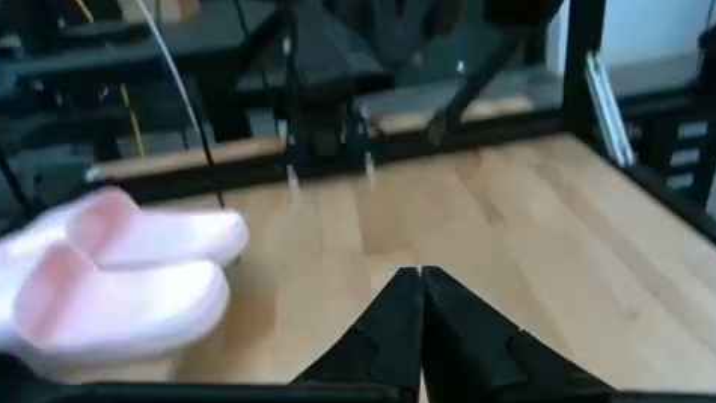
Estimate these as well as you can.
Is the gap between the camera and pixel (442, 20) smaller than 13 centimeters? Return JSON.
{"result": false}
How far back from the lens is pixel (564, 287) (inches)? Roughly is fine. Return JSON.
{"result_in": 17}
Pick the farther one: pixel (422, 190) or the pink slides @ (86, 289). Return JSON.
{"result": "pixel (422, 190)"}
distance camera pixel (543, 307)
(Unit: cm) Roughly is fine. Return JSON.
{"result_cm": 42}
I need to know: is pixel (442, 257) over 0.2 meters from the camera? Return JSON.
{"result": true}
